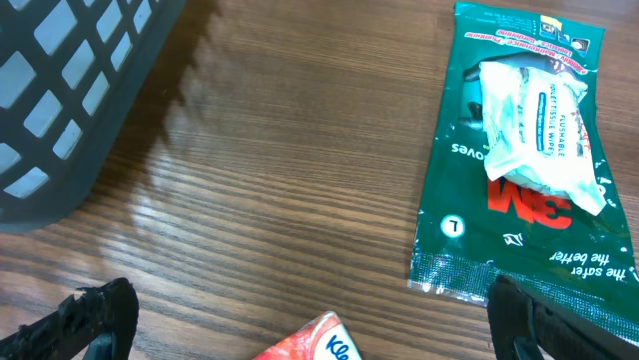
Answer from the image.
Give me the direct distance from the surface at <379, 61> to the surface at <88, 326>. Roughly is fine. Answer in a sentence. The segment joining the surface at <379, 61> and the surface at <88, 326> has a length of 29 cm.
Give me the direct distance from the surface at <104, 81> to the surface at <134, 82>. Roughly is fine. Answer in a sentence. The segment joining the surface at <104, 81> and the surface at <134, 82> has a length of 5 cm.
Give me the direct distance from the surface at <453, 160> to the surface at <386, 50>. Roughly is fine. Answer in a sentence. The segment joining the surface at <453, 160> and the surface at <386, 50> has a length of 13 cm.
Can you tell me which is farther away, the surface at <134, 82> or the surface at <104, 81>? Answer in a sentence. Of the surface at <134, 82> and the surface at <104, 81>, the more distant from the viewpoint is the surface at <134, 82>.
